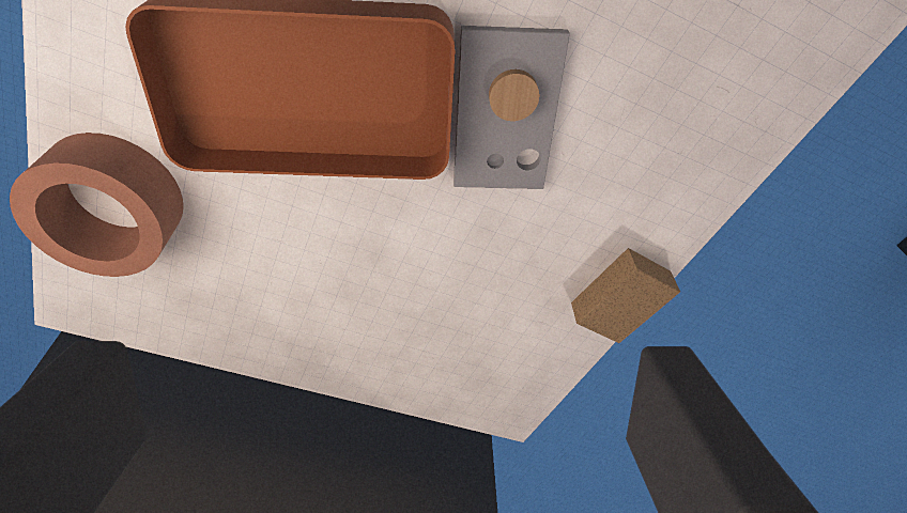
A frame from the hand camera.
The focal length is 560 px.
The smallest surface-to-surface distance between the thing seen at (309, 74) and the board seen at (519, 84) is 0.5 cm.
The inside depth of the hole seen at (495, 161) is 0.4 cm.
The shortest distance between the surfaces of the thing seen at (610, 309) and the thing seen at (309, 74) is 20.3 cm.
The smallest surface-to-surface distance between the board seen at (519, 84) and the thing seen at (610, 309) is 11.4 cm.
